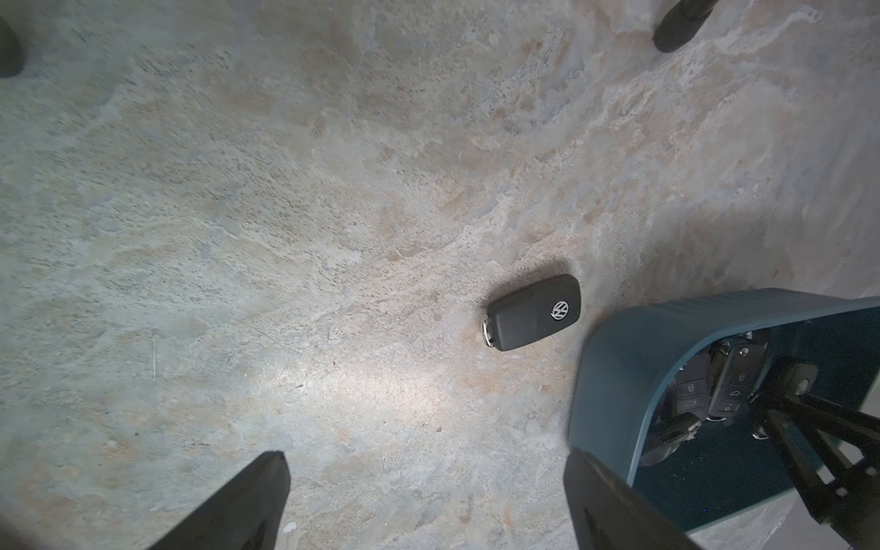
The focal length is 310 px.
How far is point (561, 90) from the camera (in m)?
0.170
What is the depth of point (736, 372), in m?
0.242
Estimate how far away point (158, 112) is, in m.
0.126
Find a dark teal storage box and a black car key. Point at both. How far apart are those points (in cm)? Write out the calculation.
Dark teal storage box: at (619, 372), depth ≈ 19.4 cm
Black car key: at (534, 312), depth ≈ 18.8 cm
Difference across the image ≈ 6.6 cm
Depth difference = 19.4 − 18.8 = 0.6 cm
Total distance = √(difference across the image² + depth difference²) = √(6.6² + 0.6²) = 6.6 cm
